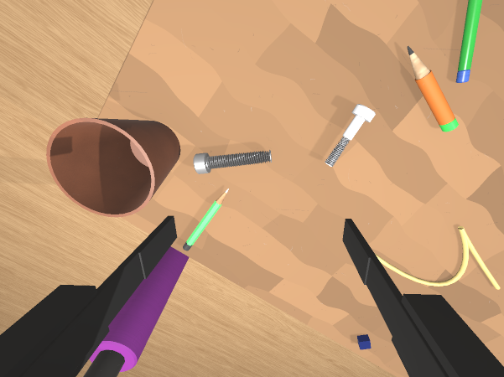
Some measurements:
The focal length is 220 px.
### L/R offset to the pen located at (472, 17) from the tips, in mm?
198 mm to the right

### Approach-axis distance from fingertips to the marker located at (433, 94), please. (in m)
0.132 m

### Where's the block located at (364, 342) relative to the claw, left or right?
Right

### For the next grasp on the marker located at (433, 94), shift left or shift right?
Right

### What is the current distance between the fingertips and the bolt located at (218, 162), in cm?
14.0 cm

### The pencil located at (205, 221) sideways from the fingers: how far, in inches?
3.3 in to the left

